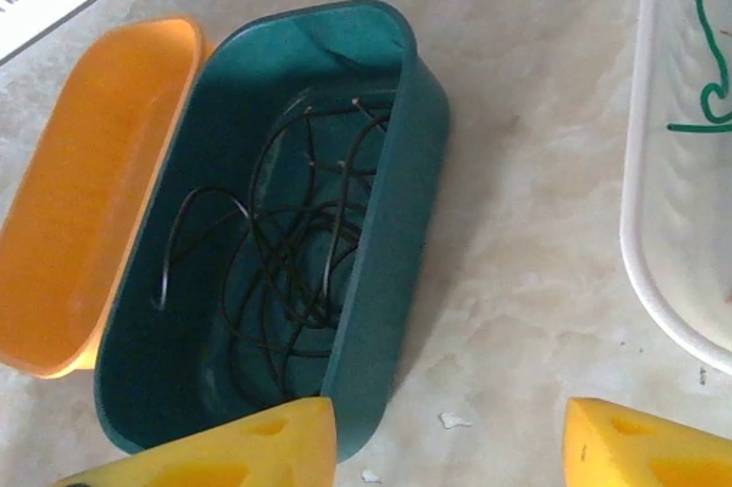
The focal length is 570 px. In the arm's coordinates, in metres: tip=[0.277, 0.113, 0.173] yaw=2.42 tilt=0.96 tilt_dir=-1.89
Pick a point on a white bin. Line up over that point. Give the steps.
White bin: pixel (647, 280)
Where the gripper would land: (645, 438)
Offset right in the picture ≈ 0.019 m
Offset up in the picture ≈ 0.047 m
Picture right, in the arm's axes = (cos(yaw), sin(yaw)) = (cos(2.42), sin(2.42)) = (-0.751, 0.661)
Picture up, in the arm's axes = (-sin(yaw), cos(yaw)) = (-0.661, -0.751)
Move = offset right × picture right + offset up × picture up = 0.019 × (-0.751, 0.661) + 0.047 × (-0.661, -0.751) = (-0.045, -0.023) m
Goal = tip + move = (0.277, 0.113) + (-0.045, -0.023) = (0.232, 0.090) m
Length of the move = √((-0.045)² + (-0.023)²) = 0.051 m
Lined up already (within 0.02 m)? 0.051 ≥ 0.02, so no
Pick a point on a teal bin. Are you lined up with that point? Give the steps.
Teal bin: pixel (394, 263)
Where the gripper would land: (645, 438)
Offset right in the picture ≈ -0.097 m
Offset up in the picture ≈ 0.078 m
Picture right, in the arm's axes = (cos(yaw), sin(yaw)) = (cos(2.42), sin(2.42)) = (-0.751, 0.661)
Picture up, in the arm's axes = (-sin(yaw), cos(yaw)) = (-0.661, -0.751)
Move = offset right × picture right + offset up × picture up = -0.097 × (-0.751, 0.661) + 0.078 × (-0.661, -0.751) = (0.021, -0.123) m
Goal = tip + move = (0.277, 0.113) + (0.021, -0.123) = (0.298, -0.010) m
Length of the move = √(0.021² + (-0.123)²) = 0.125 m
Lined up (within 0.02 m)? 0.125 ≥ 0.02, so no
